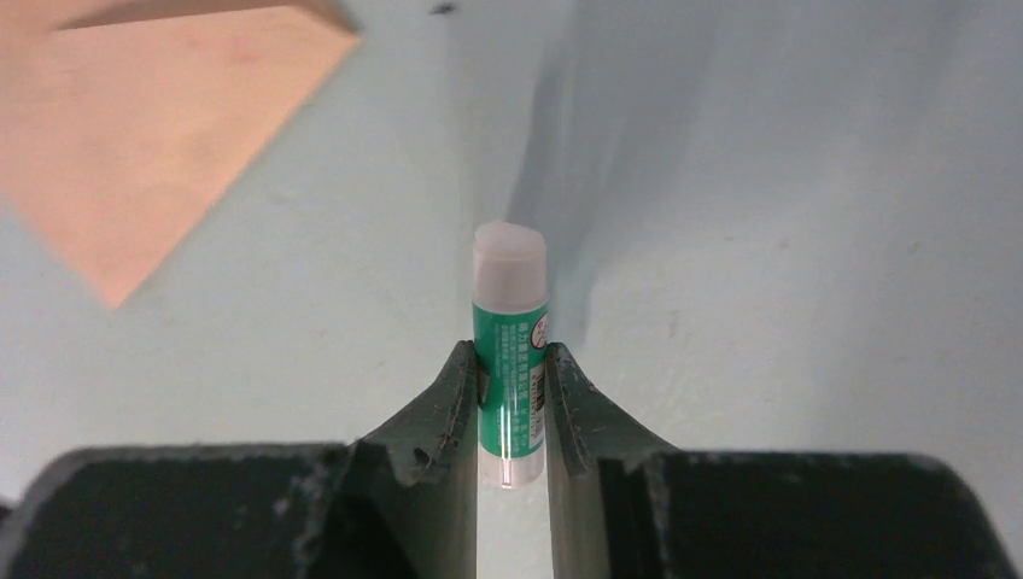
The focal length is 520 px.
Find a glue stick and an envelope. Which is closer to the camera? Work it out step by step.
Glue stick: at (509, 247), depth ≈ 12.0 cm
Envelope: at (155, 87), depth ≈ 16.1 cm
Compare the depths: 12.0 < 16.1
Closer to the camera: glue stick
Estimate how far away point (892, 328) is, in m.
0.140
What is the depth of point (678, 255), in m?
0.146
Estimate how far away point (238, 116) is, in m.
0.159
